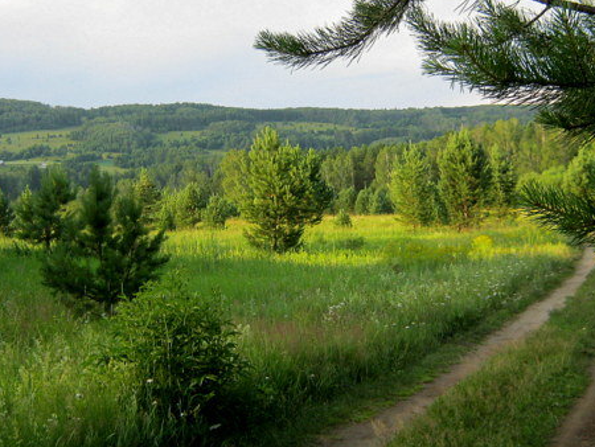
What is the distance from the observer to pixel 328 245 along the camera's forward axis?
1128 inches

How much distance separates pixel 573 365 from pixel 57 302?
814cm

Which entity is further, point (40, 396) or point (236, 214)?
point (236, 214)

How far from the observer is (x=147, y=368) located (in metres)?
5.97

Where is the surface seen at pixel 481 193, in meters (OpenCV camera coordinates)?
(13.51, -2.21, 41.86)

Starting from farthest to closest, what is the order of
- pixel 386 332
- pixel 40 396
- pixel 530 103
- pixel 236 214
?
pixel 236 214 → pixel 386 332 → pixel 40 396 → pixel 530 103

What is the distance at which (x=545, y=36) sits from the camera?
70.7 inches

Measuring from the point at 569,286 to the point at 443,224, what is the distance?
30152mm

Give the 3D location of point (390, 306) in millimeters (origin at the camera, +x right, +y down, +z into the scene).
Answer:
(1817, 1573, 11327)

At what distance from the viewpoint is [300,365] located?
24.8 ft

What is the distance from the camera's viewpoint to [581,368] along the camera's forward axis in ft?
25.9

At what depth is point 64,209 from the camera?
1768 cm

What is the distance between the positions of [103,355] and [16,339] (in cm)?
254

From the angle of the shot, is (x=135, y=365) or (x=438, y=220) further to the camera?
(x=438, y=220)

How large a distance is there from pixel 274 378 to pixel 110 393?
201 cm

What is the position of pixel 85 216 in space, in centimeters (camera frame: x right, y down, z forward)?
(-341, -14, 964)

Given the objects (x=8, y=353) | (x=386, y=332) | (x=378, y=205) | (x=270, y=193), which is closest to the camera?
(x=8, y=353)

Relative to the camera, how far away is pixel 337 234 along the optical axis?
3567 centimetres

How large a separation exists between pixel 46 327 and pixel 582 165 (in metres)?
33.5

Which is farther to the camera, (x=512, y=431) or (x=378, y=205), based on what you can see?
(x=378, y=205)

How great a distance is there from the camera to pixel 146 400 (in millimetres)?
5845

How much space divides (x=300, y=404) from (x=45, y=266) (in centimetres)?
479

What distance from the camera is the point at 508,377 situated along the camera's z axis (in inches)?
288
